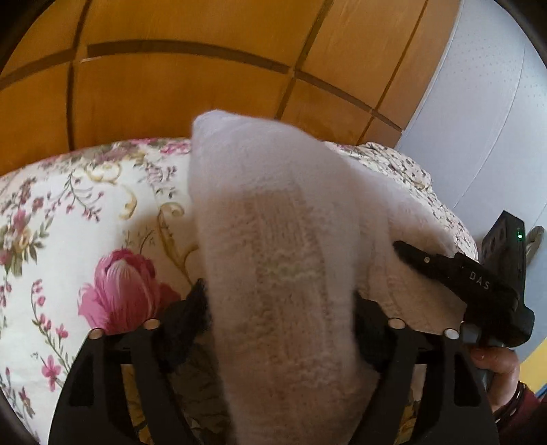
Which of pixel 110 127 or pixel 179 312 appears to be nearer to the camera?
pixel 179 312

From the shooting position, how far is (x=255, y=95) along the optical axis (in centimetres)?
33.2

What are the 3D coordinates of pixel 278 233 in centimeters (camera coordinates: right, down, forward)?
(0.1, 0.2, 8.2)

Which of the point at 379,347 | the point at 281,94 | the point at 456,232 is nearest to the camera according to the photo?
the point at 379,347

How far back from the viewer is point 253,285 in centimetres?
8.0

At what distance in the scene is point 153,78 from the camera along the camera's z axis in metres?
0.208

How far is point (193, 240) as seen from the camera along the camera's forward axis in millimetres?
143

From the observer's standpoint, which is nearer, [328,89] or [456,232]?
[328,89]

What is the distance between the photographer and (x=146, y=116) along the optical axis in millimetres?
246

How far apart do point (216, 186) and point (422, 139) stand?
106.1 centimetres

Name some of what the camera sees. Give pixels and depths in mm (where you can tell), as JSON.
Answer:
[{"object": "pale wall", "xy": [479, 102]}, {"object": "white fluffy knit garment", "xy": [283, 239], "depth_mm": 82}, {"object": "floral bedspread", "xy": [68, 212]}]

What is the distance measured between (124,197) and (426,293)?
0.873 feet

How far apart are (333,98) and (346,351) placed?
53.6 centimetres

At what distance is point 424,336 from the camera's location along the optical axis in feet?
0.212

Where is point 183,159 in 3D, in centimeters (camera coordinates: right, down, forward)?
(-9.9, -7.6, 20.4)

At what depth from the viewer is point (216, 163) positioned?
10.0 cm

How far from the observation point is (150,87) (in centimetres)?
21.6

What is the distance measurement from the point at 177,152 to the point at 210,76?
0.527ft
